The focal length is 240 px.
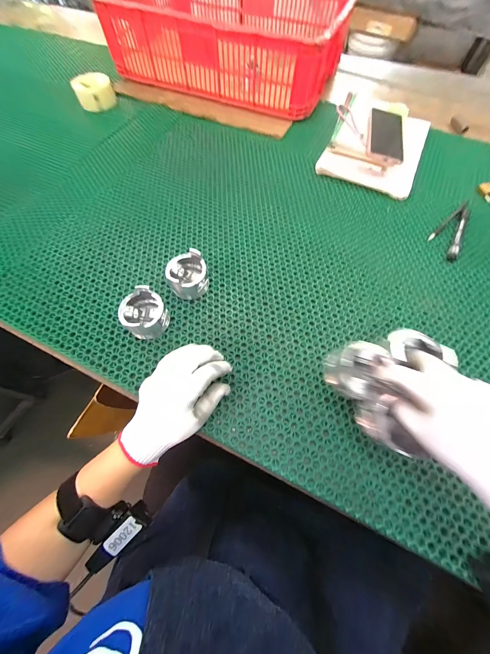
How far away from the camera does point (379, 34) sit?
54.16 inches

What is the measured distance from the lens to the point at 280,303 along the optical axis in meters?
0.40

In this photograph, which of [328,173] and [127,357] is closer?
[127,357]

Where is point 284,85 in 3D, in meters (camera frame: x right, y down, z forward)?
(0.096, -0.587, 0.579)

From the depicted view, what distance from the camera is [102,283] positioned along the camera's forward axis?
0.41m

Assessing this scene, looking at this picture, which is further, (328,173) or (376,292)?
(328,173)

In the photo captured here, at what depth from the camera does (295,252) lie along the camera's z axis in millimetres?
452

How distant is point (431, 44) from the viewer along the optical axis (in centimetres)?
152.6

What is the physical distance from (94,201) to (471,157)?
0.87m

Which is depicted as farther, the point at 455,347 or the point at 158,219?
the point at 158,219

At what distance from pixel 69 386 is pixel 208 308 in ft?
3.12

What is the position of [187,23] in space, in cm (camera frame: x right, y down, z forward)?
(-13.3, -69.7, 54.8)

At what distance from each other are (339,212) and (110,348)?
0.51 meters

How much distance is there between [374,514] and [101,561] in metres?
0.32

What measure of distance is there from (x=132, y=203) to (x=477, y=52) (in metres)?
2.38

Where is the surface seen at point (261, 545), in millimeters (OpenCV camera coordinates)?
(24, 319, 349)

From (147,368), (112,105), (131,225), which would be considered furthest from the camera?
(112,105)

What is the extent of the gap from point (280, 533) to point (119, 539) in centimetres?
25.5

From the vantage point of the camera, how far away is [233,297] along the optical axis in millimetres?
407

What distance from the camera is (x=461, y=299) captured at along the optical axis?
41.4 cm

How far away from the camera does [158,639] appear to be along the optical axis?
6.54 inches

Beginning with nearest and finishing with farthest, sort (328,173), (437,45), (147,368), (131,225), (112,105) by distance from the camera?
1. (147,368)
2. (131,225)
3. (328,173)
4. (112,105)
5. (437,45)

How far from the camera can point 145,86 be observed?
696 millimetres
